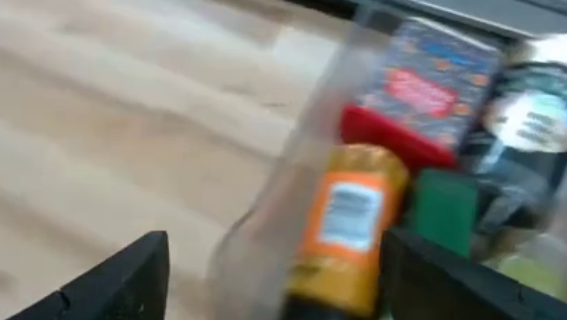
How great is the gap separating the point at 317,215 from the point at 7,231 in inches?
7.94

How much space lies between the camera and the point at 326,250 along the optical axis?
0.231 metres

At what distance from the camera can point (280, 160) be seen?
0.307 metres

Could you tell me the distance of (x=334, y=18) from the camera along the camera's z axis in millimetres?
359

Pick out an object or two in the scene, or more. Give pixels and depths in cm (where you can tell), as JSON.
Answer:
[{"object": "orange-labelled bottle", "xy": [345, 249], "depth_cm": 22.9}, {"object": "clear bag", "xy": [411, 165]}]

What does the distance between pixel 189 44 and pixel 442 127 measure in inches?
7.72

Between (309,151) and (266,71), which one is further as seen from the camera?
(266,71)

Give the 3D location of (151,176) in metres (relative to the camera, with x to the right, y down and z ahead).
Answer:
(-0.089, 0.011, 0.299)

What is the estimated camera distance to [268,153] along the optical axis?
309mm

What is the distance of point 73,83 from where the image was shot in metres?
0.330

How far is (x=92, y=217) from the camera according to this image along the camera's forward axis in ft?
0.937

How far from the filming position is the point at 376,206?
239 millimetres

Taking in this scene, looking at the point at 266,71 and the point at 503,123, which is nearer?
the point at 503,123

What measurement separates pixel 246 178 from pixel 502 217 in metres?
0.149

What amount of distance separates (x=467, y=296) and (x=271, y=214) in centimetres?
21.8

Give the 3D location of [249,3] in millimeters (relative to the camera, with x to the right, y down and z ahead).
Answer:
(-28, -124, 366)

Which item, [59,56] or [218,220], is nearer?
[218,220]

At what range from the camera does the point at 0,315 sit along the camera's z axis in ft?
0.843
